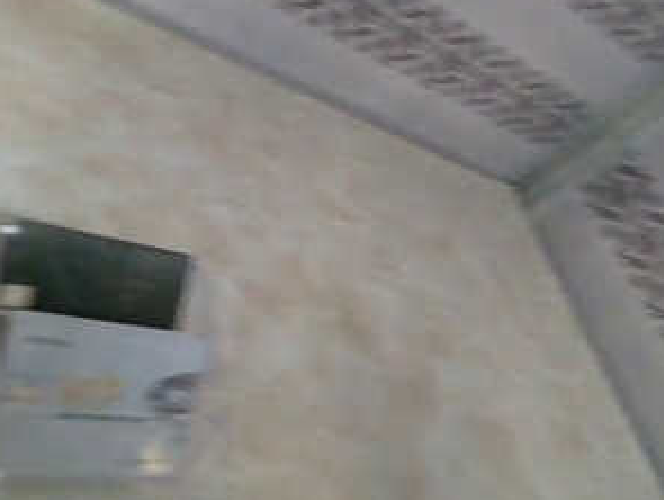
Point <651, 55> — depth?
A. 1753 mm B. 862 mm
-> B.
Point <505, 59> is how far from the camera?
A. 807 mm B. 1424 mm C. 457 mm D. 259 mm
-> A.
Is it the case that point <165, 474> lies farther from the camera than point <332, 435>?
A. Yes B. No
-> B.
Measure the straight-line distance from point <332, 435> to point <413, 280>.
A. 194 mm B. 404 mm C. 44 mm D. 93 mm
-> A.
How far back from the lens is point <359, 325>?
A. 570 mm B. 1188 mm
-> A.
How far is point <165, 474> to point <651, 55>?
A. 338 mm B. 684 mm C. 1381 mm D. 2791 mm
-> B.
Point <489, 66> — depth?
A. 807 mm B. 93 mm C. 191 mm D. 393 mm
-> A.
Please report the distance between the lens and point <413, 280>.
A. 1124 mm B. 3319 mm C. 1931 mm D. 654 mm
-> D.
